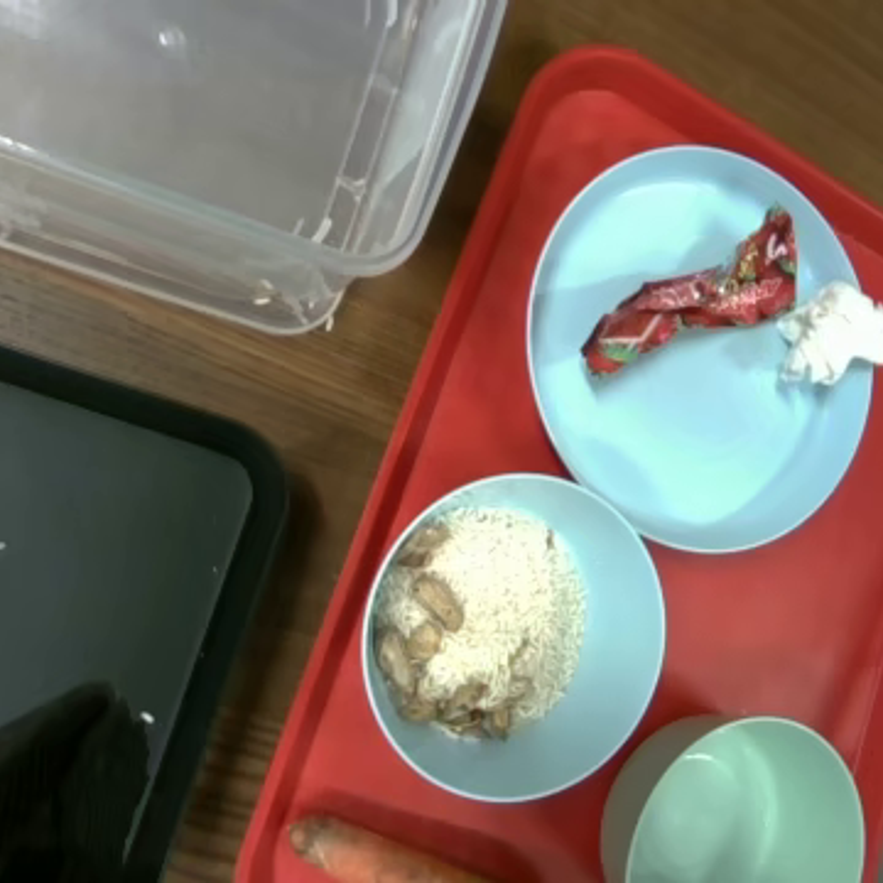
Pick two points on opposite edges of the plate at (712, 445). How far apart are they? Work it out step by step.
Real size ~ 18.3 cm
Opposite edges: (662, 151), (732, 550)
Size in the image = sqrt((732 - 662)**2 + (550 - 151)**2) = 405 px
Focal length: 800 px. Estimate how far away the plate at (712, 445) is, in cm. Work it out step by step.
Distance from the camera = focal length * real size / size in the image = 800 * 18.3 / 405 = 36.1 cm
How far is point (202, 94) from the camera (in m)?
0.303
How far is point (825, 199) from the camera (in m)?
0.405
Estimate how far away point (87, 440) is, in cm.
28.1
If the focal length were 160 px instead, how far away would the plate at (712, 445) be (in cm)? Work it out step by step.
Distance from the camera = focal length * real size / size in the image = 160 * 18.3 / 405 = 7.2 cm
